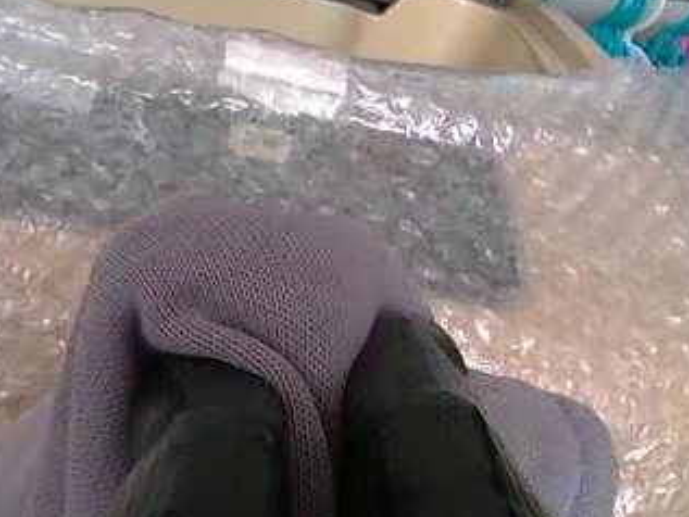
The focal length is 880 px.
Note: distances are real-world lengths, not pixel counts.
Give an estimate of the distance between the spot at pixel [620, 350] and the spot at pixel [364, 161].
Answer: About 91 mm
Would you say the grey-purple garment at pixel [251, 289] sits under 40 mm away from the camera? (yes/no)
Answer: No
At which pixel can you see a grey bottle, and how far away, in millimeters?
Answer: I can't answer that: there isn't a grey bottle in the photo.
